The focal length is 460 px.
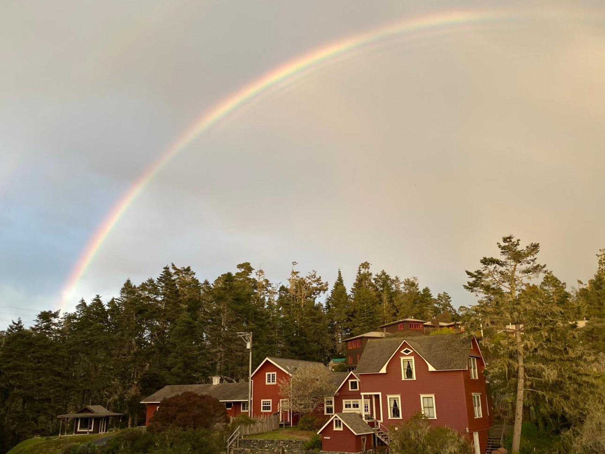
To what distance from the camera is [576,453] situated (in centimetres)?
2887

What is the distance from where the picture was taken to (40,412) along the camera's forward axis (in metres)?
65.2

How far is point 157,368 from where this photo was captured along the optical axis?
73.5 meters

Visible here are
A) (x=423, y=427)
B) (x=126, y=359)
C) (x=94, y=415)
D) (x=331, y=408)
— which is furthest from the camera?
(x=126, y=359)

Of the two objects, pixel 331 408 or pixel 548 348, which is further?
pixel 331 408

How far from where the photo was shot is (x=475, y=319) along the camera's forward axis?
37.3 m

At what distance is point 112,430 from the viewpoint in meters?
66.1

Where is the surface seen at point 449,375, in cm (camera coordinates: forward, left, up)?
(3886, -1244, -1254)

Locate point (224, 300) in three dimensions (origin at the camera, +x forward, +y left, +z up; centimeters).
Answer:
(7812, 1323, -1241)

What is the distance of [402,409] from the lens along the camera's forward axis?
40.6m

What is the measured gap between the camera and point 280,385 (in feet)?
172

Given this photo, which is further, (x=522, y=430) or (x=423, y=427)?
(x=522, y=430)

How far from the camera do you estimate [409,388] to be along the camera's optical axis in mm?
40707

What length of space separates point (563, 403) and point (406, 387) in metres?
12.2

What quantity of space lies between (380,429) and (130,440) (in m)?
21.2

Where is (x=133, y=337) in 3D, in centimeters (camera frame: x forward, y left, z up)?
(7942, 2903, -1892)

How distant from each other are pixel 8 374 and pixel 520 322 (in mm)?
63214

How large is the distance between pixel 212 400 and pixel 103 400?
1722 inches

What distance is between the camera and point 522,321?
3635 cm

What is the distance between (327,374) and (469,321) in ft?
65.0

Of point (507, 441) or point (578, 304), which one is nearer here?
point (507, 441)

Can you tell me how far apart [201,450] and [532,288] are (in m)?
28.4

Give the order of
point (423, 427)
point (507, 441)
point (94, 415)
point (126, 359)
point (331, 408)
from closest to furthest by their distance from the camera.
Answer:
1. point (423, 427)
2. point (507, 441)
3. point (331, 408)
4. point (94, 415)
5. point (126, 359)
